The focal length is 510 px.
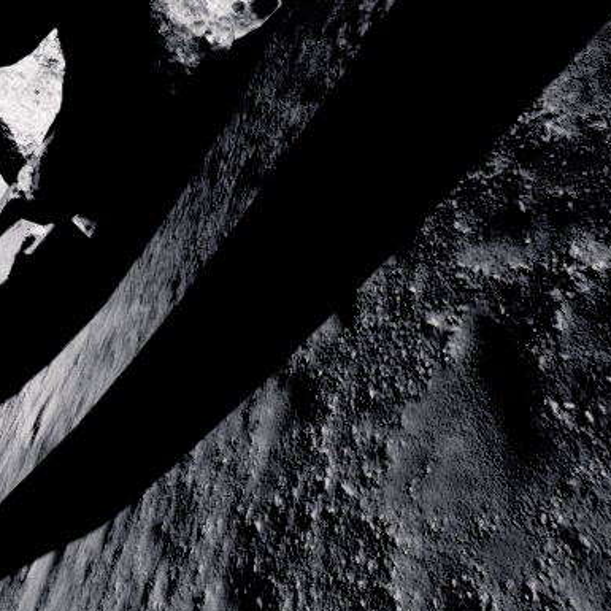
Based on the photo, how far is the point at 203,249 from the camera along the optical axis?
11.9 meters

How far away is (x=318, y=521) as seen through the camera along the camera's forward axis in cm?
464

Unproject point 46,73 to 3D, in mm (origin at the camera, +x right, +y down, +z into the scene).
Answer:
(-16888, -15122, 30020)

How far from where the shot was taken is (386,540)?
394cm

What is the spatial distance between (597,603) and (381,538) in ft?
4.95

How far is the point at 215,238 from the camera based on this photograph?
1160 cm

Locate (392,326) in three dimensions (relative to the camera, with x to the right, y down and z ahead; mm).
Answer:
(795, 185, 5149)

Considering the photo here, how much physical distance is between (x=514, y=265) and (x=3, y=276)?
33022mm

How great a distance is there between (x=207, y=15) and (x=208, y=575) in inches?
544

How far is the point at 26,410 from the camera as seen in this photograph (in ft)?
58.0

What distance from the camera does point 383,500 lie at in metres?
4.15

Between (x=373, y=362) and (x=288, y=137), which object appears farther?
(x=288, y=137)

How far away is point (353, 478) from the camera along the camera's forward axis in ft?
14.9

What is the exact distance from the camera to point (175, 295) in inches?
479

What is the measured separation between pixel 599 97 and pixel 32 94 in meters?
34.5

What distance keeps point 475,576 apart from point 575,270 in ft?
6.86

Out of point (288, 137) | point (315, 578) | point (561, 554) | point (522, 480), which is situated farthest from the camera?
point (288, 137)

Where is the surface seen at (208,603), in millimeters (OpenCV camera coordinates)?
(-1036, 3047, 5299)

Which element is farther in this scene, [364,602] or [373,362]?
[373,362]

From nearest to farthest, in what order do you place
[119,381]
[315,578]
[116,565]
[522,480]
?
[522,480]
[315,578]
[116,565]
[119,381]

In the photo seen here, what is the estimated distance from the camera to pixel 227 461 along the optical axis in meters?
6.40

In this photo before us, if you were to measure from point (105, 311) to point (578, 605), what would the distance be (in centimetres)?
1675

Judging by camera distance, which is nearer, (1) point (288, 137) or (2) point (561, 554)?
(2) point (561, 554)
